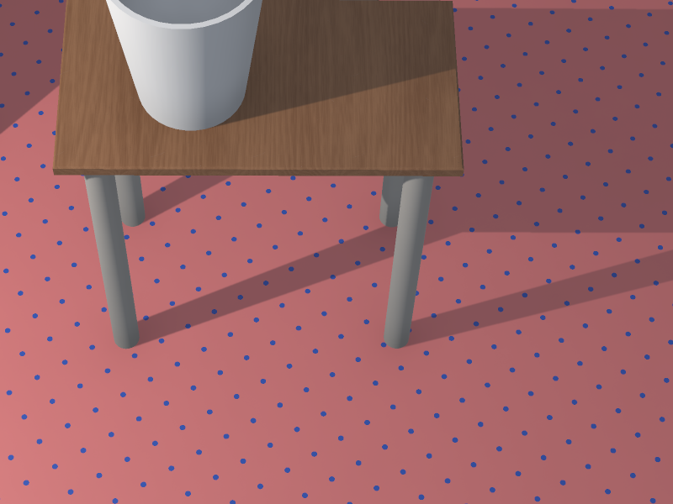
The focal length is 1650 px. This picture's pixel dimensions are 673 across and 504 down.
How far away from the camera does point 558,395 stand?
3.430ft

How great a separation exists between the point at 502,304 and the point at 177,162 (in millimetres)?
296

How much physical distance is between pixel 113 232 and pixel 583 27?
1.411 feet

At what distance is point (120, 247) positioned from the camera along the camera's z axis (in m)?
0.947

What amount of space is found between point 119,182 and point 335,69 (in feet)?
0.695

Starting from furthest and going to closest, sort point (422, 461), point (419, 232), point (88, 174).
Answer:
point (422, 461), point (419, 232), point (88, 174)

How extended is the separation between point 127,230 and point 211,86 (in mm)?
277

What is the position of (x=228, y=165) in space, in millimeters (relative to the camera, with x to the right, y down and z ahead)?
(-57, -46, 867)

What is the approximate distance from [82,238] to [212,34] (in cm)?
33.2

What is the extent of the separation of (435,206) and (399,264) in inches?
6.03

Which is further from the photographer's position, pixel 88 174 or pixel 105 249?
pixel 105 249

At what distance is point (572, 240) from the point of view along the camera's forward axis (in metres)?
1.103

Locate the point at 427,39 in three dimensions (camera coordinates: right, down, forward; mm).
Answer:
(50, -118, 913)

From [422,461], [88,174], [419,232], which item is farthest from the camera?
[422,461]

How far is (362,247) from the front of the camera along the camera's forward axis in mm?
1095

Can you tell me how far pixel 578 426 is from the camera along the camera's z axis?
3.396ft

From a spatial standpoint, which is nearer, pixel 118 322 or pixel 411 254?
pixel 411 254

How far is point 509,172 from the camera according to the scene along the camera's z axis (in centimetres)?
112.9

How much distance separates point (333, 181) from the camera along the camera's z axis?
1.121 meters

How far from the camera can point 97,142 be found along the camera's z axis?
0.872 metres

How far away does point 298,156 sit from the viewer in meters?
0.871

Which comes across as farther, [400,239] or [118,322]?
[118,322]

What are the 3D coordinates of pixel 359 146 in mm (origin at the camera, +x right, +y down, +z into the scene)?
(12, -56, 876)
